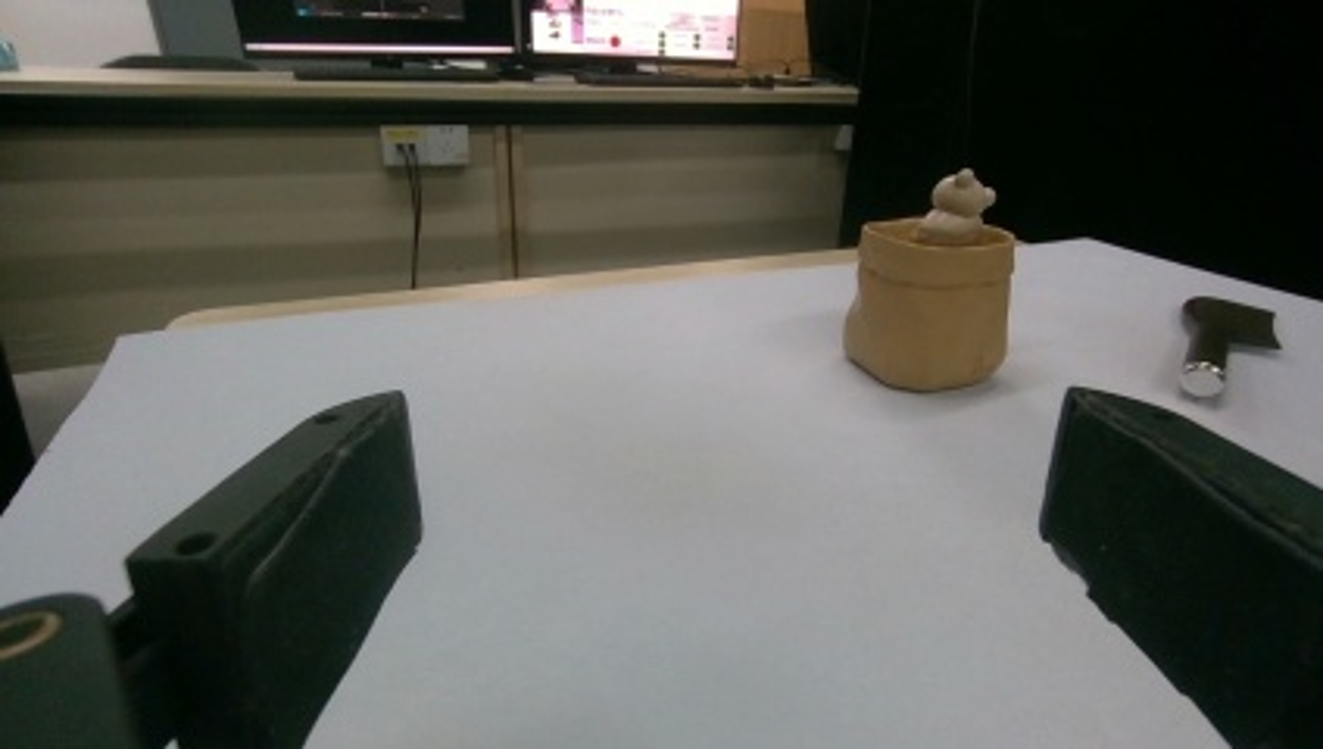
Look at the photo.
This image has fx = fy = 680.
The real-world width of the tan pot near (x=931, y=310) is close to 7.4 cm.
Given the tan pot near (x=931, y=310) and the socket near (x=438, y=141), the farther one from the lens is the socket.
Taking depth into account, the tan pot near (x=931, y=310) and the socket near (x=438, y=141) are 128.1 cm apart.
